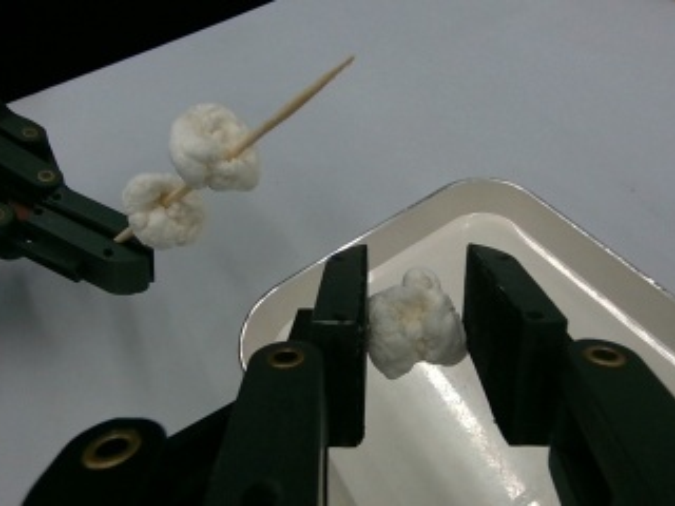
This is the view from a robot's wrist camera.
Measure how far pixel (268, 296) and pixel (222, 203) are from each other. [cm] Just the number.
10
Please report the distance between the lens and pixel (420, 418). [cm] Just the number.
17
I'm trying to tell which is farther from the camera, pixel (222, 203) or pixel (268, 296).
pixel (222, 203)
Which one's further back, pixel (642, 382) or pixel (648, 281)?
pixel (648, 281)
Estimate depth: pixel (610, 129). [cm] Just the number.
25
